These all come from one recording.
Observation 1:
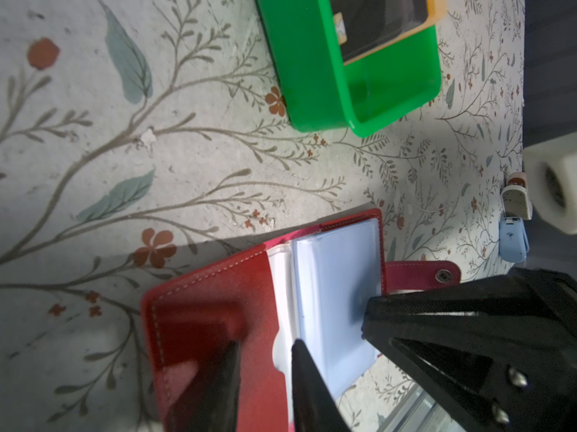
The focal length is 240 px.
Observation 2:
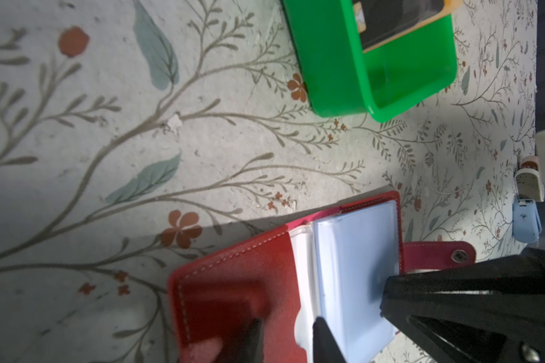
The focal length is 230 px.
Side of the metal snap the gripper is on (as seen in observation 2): left
